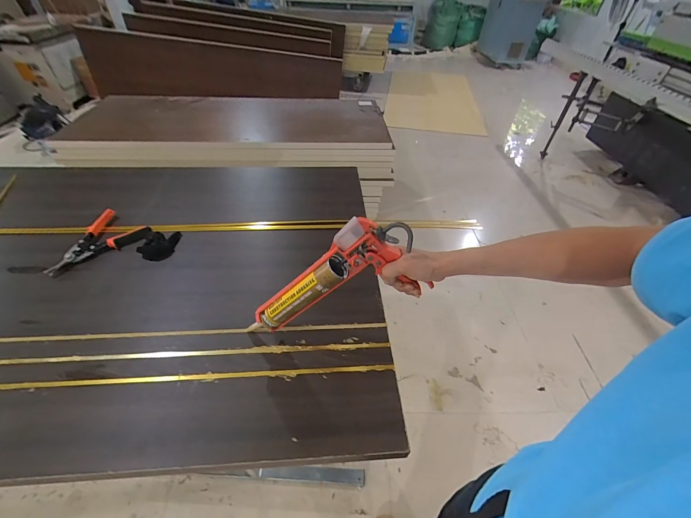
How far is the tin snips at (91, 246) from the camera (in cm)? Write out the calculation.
Edge pixels: (43, 272), (149, 227)
Physical size ≈ 30.5 cm
Size in pixels = √((149 - 43)² + (272 - 227)²) = 115 px
Focal length ≈ 300 px
Distance = focal length · physical size / size in pixels = 300 · 30.5 / 115 = 79.6 cm
